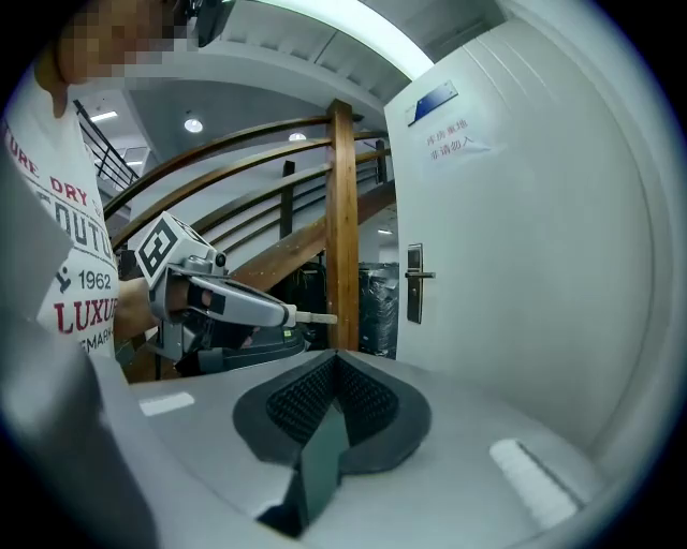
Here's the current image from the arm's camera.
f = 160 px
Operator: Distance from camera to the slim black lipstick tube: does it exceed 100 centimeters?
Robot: I can't spot any slim black lipstick tube.
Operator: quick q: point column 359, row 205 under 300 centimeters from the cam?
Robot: yes
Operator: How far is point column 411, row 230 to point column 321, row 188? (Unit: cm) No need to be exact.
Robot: around 228 centimeters
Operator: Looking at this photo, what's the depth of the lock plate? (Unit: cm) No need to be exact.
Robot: around 67 centimeters
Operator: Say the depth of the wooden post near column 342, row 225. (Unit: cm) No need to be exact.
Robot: around 95 centimeters
